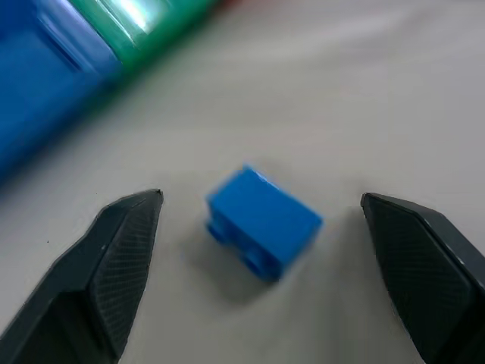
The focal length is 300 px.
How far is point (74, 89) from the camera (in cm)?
12.4
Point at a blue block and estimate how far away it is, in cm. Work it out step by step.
Pixel: (261, 221)
Edges: (219, 188), (298, 254)
Span in pixels = √((298 - 219)² + (254 - 188)²) = 103 px
True span ≈ 3.5 cm
Distance from the camera = focal length × true span / span in pixels = 300 × 3.5 / 103 = 10.2 cm
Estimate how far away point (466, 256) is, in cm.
6.0
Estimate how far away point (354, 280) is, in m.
0.099
